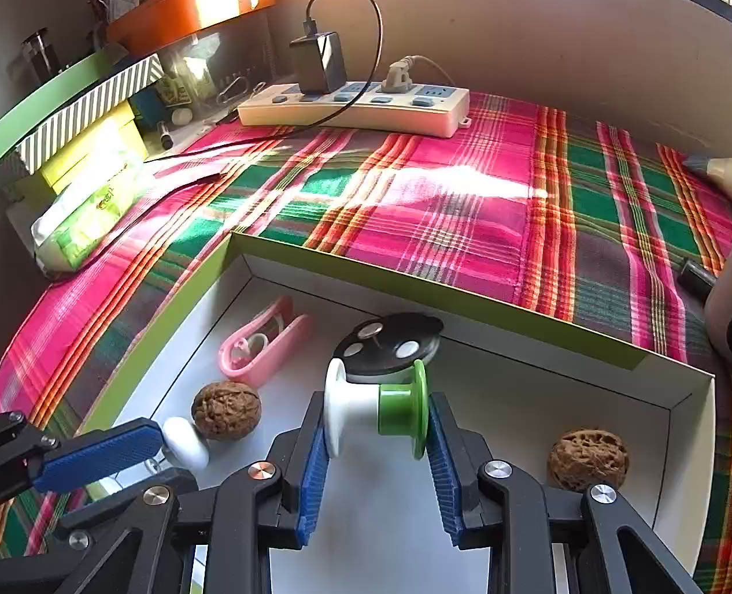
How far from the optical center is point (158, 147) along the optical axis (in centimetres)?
39.7

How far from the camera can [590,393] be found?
129 millimetres

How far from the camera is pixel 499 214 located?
0.210m

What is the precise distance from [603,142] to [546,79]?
13.9cm

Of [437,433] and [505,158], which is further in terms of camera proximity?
[505,158]

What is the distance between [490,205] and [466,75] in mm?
299

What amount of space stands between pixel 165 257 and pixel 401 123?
8.85 inches

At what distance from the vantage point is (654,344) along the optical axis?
139mm

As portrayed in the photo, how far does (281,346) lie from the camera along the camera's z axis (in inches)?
6.04

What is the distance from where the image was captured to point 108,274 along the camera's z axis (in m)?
0.237

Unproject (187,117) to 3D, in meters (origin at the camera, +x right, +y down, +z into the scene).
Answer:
(-0.267, -0.271, 0.434)

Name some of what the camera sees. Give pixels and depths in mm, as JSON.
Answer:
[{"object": "small white spool", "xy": [184, 441], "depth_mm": 123}, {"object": "green tissue pack", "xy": [89, 209], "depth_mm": 253}, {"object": "pink clip", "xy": [262, 345], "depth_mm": 155}, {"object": "power strip", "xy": [358, 110], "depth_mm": 300}, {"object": "walnut", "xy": [226, 409], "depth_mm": 128}]

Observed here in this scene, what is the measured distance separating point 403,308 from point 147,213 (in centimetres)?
26.0

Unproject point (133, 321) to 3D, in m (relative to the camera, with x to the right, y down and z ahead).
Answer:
(-0.154, 0.014, 0.199)

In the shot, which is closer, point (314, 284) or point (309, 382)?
point (309, 382)

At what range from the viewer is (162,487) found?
6.6 centimetres

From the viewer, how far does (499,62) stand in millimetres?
358

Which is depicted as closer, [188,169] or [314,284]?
[314,284]
